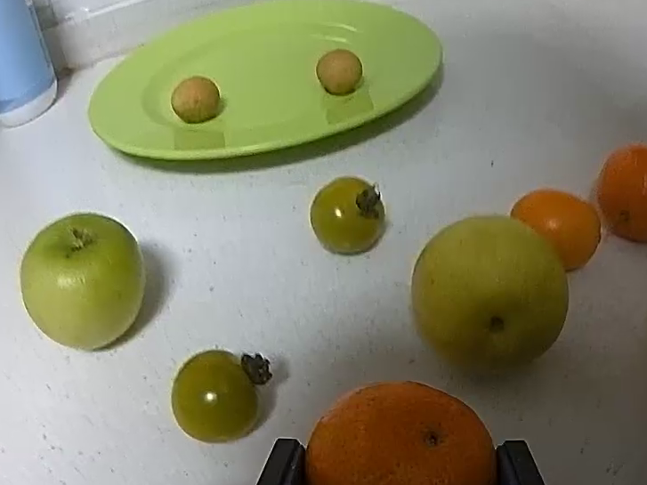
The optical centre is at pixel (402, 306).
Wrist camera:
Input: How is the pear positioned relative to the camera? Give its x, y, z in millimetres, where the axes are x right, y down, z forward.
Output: (25, -6, 152)
